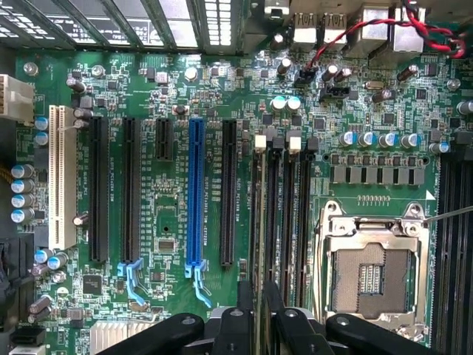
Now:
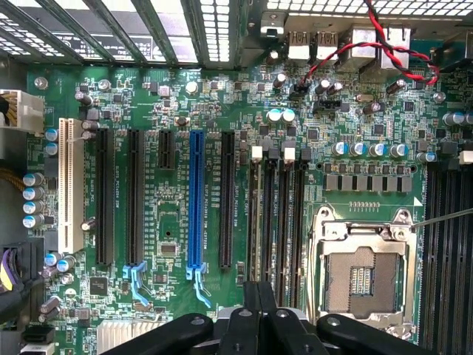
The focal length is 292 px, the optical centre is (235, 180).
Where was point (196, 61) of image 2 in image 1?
[195, 45]
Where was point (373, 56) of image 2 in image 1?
[385, 38]
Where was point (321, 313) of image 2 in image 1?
[328, 313]
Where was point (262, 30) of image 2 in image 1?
[266, 10]
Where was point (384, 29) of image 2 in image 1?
[397, 9]
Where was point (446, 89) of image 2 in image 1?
[461, 76]
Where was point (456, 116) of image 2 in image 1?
[471, 104]
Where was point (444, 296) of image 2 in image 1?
[458, 296]
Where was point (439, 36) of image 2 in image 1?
[455, 17]
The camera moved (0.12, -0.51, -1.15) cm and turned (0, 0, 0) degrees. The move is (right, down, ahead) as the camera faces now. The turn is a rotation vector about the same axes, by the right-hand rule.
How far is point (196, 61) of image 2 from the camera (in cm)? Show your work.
Same point in image 1: (195, 45)
Lens distortion: small
Corrected for the turn = (195, 45) rotated by (0, 0, 0) degrees = (195, 45)
Shift in y = 45 - 61 = -16 px
Pixels from centre = 45 - 180 = -135 px
Depth = (focal length × move down - pixels from centre × move ahead) / shift = (292 × (-0.51) - (-135) × (-1.15)) / (-16) = (-148.92 - 155.25) / (-16) = -304.17 / (-16) = 19.0 cm
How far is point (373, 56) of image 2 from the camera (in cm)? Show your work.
Same point in image 1: (385, 38)
Lens distortion: small
Corrected for the turn = (385, 38) rotated by (0, 0, 0) degrees = (385, 38)
Shift in y = 38 - 56 = -18 px
Pixels from centre = 38 - 180 = -142 px
Depth = (focal length × move down - pixels from centre × move ahead) / shift = (292 × (-0.51) - (-142) × (-1.15)) / (-18) = (-148.92 - 163.3) / (-18) = -312.22 / (-18) = 17.3 cm
